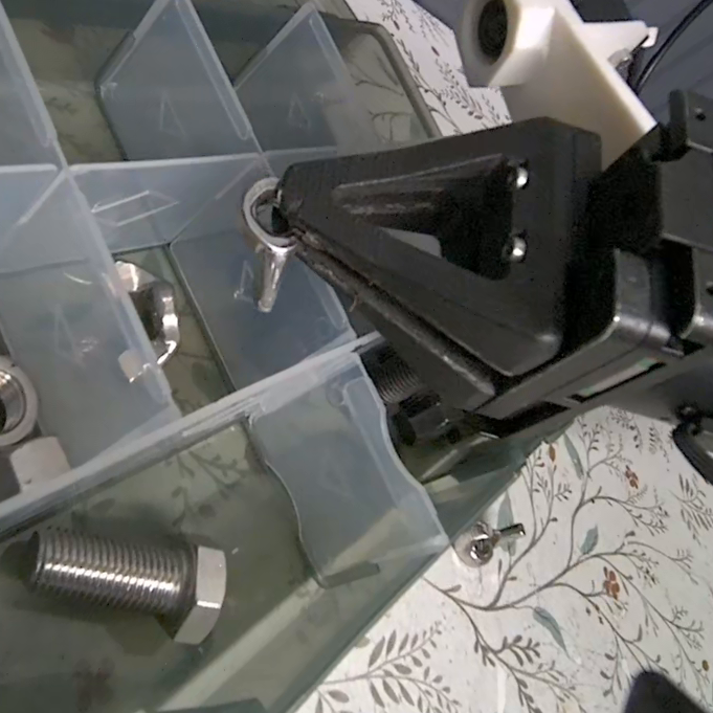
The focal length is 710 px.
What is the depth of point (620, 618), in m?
0.361
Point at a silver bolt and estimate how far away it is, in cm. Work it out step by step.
Location: (169, 580)
Endpoints: (31, 567), (224, 599)
Span in the image = √((224 − 31)² + (599 − 567)²) = 196 px
Real span ≈ 4.9 cm
Depth = focal length × real span / span in the image = 710 × 4.9 / 196 = 17.8 cm
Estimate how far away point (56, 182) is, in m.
0.166
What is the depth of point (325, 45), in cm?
28.1
